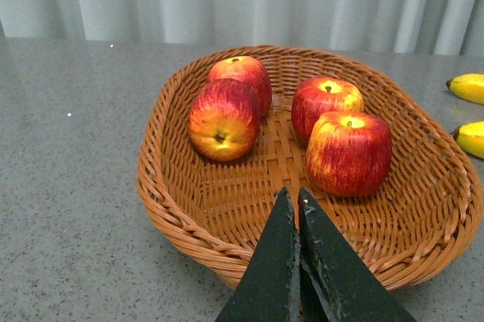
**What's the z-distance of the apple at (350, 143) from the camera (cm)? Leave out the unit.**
27.1

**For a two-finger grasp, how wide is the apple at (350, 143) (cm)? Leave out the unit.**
6.4

